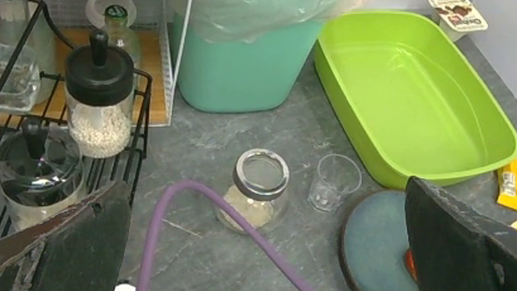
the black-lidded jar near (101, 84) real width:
6 centimeters
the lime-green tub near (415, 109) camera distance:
90 centimeters
